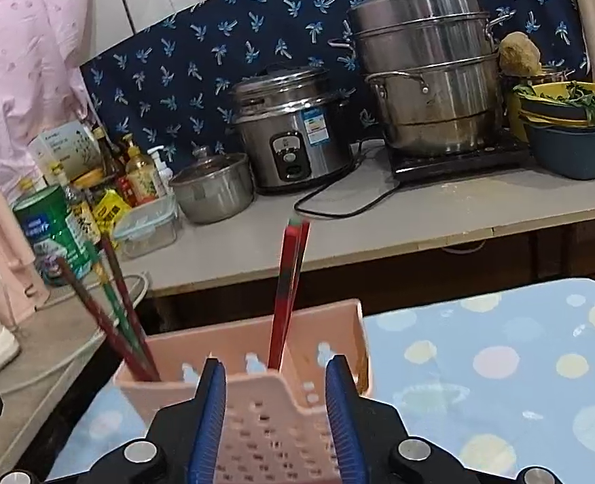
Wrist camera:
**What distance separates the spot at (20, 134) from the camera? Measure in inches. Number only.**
36.5

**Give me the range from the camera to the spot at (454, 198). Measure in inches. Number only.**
26.8

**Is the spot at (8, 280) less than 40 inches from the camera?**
yes

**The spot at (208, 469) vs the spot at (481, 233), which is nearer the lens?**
spot at (208, 469)

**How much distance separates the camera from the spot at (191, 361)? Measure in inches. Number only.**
13.0

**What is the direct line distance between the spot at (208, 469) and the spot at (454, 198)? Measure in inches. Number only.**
26.7

